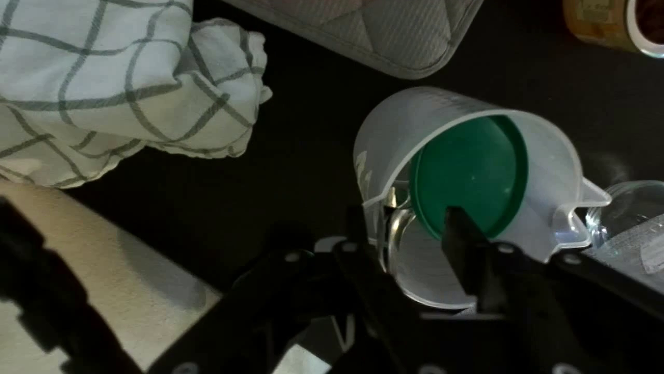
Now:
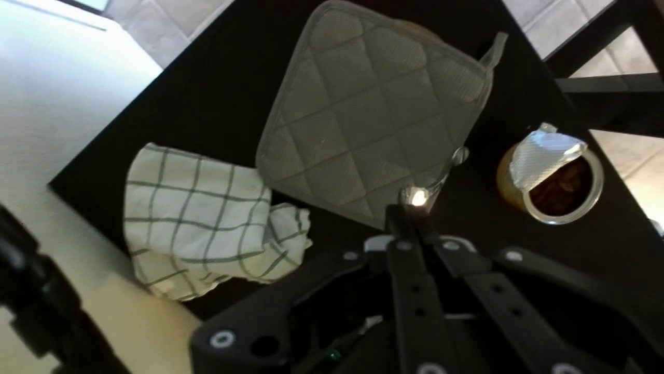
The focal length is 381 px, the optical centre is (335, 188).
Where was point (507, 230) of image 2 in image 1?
[560, 80]
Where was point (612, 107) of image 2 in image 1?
out of view
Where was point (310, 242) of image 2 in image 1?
[269, 92]
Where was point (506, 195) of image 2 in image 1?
[578, 20]
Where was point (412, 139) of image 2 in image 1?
out of view
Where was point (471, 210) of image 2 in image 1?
[517, 46]
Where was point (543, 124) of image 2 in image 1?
out of view
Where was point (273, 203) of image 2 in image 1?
[197, 16]
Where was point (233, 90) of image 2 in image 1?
out of view
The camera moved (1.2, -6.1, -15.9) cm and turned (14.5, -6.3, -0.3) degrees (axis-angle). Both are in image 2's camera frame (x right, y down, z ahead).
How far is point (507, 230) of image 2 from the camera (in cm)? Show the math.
Match in image 1: (560, 80)
Lens distortion: small
Corrected for the turn = (560, 80) rotated by (-14.5, 6.3, 0.3) degrees = (611, 176)
Shift in x = 611 − 507 = 104 px
Pixels from centre = 611 − 335 = 276 px
Depth = (focal length × move right − pixels from centre × move ahead) / shift = (381 × 1.2 − 276 × (-15.9)) / 104 = (457.2 − (-4388.4)) / 104 = 4845.6 / 104 = 46.6 cm
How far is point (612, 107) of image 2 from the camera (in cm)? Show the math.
Match in image 1: out of view, so can't triangulate
Depth ≈ 68.3 cm
